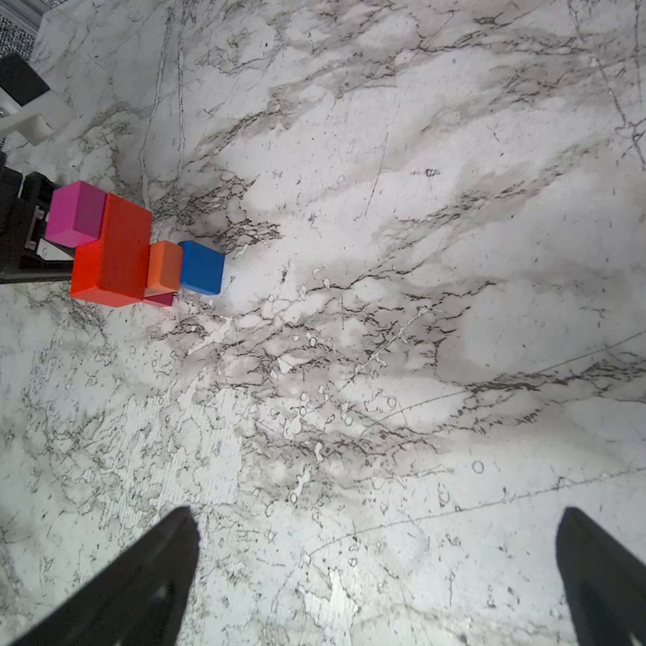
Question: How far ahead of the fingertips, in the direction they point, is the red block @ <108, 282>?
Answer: around 150 millimetres

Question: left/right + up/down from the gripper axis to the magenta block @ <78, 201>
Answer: left by 172 millimetres, up by 47 millimetres

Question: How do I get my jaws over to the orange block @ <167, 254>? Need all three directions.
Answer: left by 138 millimetres, up by 12 millimetres, forward by 179 millimetres

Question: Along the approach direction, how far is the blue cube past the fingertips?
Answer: around 195 millimetres

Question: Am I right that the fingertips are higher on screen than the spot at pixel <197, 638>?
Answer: yes

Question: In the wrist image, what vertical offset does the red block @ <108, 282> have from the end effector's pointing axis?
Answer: up by 5 millimetres

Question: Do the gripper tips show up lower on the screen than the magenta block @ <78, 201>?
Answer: yes

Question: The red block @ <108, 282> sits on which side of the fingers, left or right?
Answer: left

